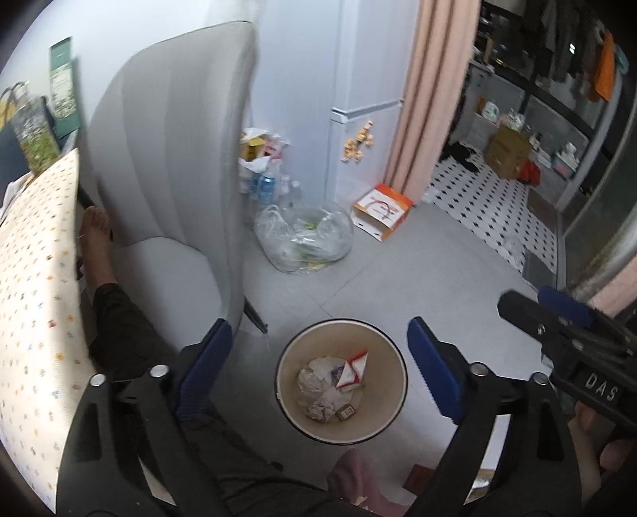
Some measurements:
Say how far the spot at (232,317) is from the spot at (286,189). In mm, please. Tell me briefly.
I'd say 670 millimetres.
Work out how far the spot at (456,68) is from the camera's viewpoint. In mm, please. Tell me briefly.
Roughly 635 millimetres from the viewpoint.
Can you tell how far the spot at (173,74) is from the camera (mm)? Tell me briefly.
Depth: 288 millimetres.
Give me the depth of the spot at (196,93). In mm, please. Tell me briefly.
I'd say 268 millimetres.
